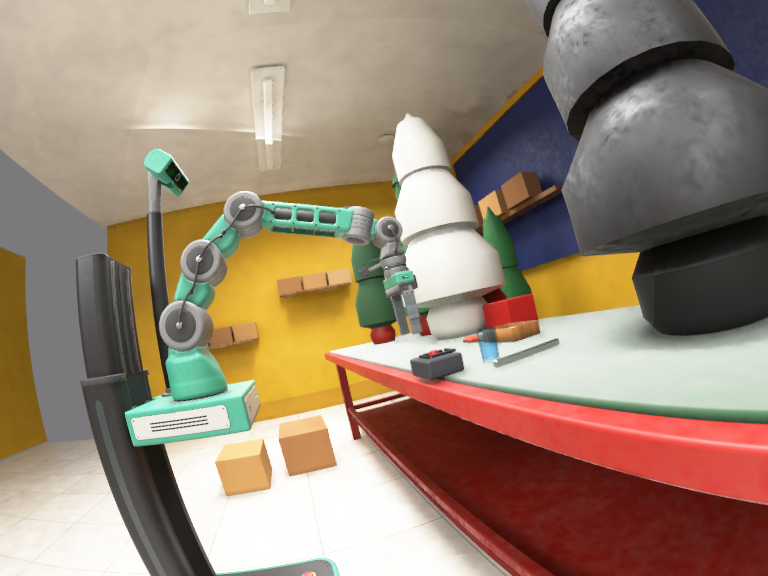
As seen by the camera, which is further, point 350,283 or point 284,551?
point 350,283

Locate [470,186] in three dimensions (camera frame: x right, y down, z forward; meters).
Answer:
(1.207, -1.416, 4.561)

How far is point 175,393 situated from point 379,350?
1.50 metres

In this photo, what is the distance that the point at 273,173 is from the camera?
418.8 centimetres

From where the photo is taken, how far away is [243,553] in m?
1.25

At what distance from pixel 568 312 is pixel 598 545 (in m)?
3.04

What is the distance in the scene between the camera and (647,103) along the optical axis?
0.39 meters

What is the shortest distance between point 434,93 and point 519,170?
50.62 inches

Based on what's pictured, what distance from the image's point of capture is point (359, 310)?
2689mm

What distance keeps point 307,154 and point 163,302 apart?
3.54 meters

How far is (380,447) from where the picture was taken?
2.00 meters

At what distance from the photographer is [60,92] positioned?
151.7cm

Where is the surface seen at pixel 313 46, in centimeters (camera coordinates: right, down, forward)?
(-55.1, -188.9, 219.5)

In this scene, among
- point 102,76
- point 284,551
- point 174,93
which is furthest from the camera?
point 174,93

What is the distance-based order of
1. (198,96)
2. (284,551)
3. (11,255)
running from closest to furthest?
(284,551)
(198,96)
(11,255)

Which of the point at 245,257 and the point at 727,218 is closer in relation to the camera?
the point at 727,218

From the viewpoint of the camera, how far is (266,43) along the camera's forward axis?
2.03m

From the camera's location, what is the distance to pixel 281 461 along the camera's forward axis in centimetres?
260.5

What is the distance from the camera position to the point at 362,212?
0.86 meters

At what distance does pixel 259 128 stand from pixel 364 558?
353.8 centimetres

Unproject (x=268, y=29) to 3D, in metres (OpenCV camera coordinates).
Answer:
(-0.831, -1.860, 1.891)

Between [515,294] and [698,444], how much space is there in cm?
302.4

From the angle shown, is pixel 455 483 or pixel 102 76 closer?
pixel 455 483
